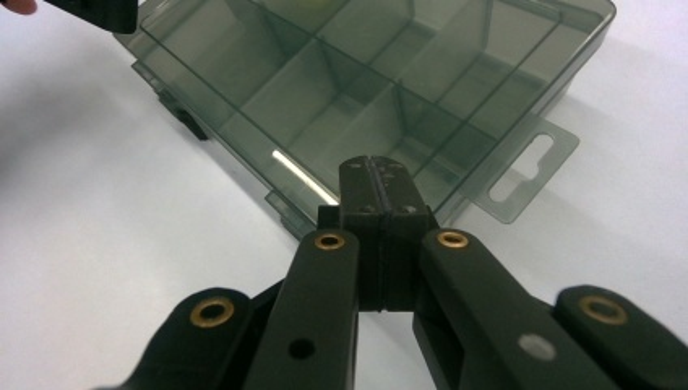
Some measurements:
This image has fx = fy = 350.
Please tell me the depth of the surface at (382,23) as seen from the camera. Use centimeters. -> 19.6 centimetres.
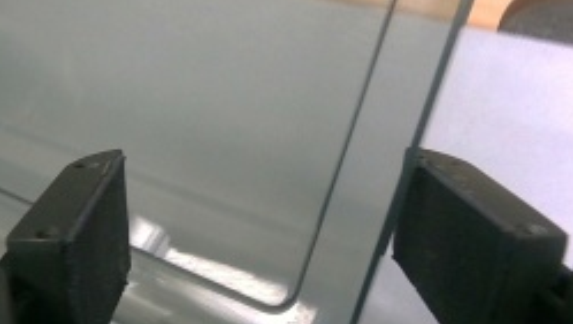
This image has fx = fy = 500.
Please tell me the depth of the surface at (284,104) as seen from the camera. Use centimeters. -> 15.1 centimetres.
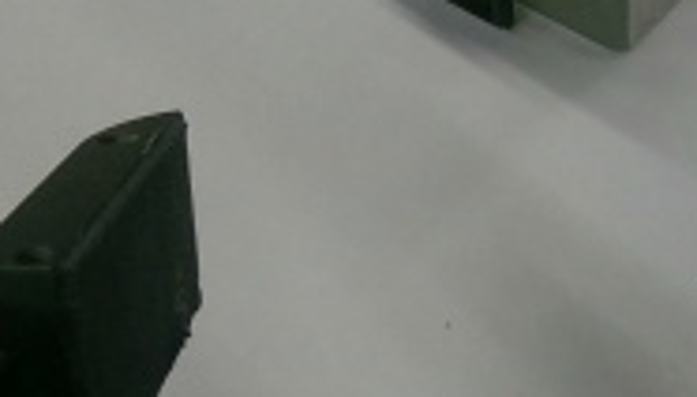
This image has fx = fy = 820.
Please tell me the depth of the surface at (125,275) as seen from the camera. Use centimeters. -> 8.1 centimetres.
